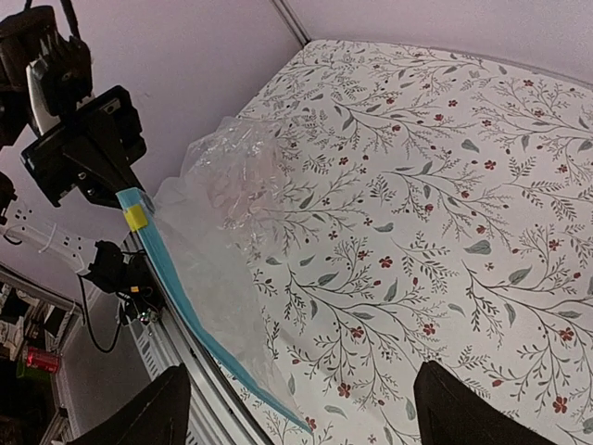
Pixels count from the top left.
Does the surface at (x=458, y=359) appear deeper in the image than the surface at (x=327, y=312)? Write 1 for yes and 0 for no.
0
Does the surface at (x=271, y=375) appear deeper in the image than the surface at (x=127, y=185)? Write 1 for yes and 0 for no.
1
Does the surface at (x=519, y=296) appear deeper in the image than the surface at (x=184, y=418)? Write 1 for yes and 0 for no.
1
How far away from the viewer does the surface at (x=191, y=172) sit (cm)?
About 67.9cm.
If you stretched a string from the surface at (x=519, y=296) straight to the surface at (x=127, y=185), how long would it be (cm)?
About 39.0cm.
